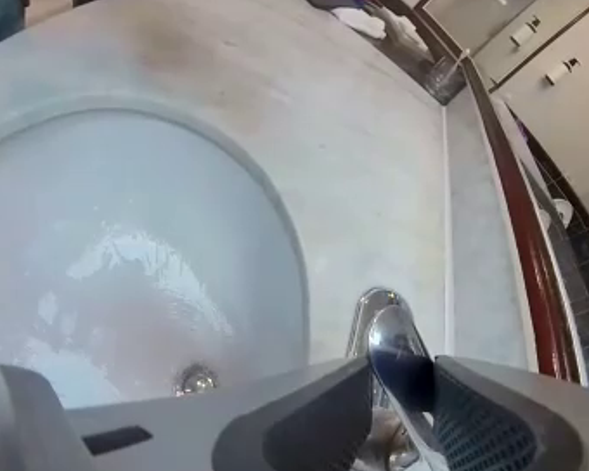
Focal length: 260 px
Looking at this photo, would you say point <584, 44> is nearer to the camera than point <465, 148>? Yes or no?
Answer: no
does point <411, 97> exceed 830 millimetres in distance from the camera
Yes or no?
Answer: no
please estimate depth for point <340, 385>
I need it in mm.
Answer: I'd estimate 86 millimetres.
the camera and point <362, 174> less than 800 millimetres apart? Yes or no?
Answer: yes
